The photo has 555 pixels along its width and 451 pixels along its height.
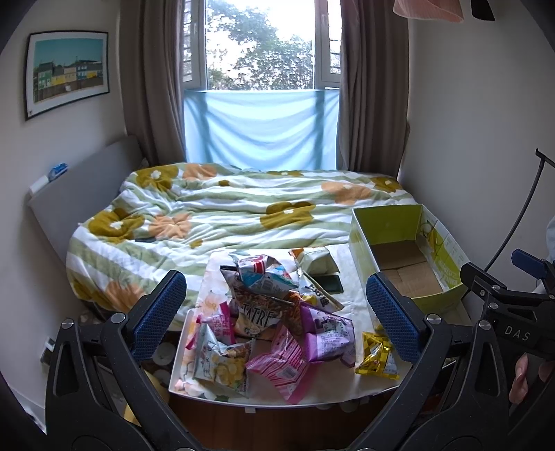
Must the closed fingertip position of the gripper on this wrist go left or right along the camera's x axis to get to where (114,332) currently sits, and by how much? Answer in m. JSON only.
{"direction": "left", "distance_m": 0.061}

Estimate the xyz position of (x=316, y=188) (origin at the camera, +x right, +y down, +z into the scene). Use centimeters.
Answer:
(22.9, -15.2, 128.8)

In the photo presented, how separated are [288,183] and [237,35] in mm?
1288

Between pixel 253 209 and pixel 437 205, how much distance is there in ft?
3.832

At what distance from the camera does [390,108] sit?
1.364m

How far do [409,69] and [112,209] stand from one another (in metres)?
2.278

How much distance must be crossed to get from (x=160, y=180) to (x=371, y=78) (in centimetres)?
165.8

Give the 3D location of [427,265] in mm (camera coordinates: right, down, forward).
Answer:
(455, 159, 524)

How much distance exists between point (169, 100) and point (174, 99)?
4.9 cm

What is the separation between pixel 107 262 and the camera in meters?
0.665

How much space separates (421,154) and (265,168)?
1.227 meters

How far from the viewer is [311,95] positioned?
1449 millimetres

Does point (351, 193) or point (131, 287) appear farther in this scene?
point (351, 193)

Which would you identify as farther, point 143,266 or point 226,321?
point 143,266

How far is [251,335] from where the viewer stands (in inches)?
14.01

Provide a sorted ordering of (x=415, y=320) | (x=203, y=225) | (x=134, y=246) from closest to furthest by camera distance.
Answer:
(x=415, y=320), (x=134, y=246), (x=203, y=225)

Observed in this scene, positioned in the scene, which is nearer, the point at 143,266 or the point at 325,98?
the point at 143,266

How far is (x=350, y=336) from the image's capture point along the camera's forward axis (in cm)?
32.1

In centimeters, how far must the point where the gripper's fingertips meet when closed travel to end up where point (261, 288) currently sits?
26.8

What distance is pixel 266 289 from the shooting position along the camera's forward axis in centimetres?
37.6

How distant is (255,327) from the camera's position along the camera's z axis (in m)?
0.353

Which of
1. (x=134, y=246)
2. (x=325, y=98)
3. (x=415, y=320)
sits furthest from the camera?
(x=325, y=98)

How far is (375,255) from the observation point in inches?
22.97

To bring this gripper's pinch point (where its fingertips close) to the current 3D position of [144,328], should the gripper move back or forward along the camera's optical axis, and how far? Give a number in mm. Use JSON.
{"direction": "back", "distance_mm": 66}

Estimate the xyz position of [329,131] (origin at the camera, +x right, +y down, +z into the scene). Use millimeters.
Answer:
(399, -650, 1578)

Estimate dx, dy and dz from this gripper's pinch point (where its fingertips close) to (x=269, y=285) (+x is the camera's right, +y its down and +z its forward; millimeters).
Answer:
(-17, 96, 243)

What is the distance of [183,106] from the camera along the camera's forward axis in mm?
1346
